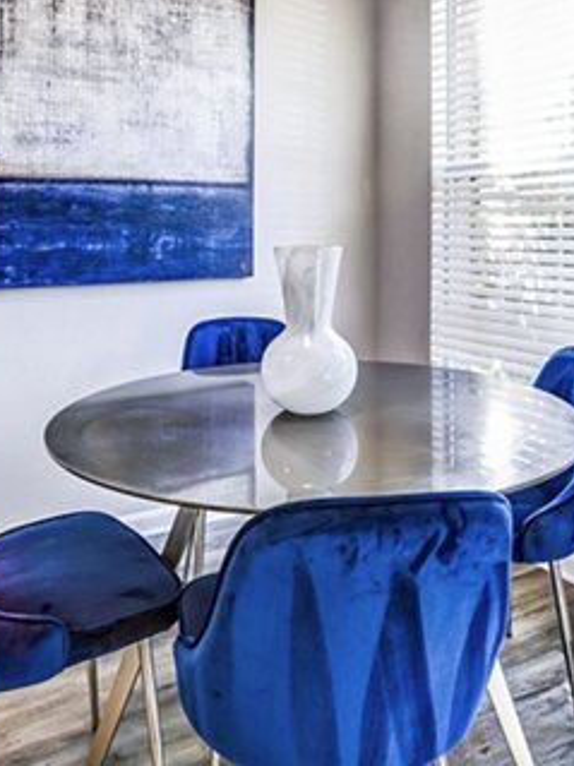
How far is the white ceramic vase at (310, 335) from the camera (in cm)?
175.7
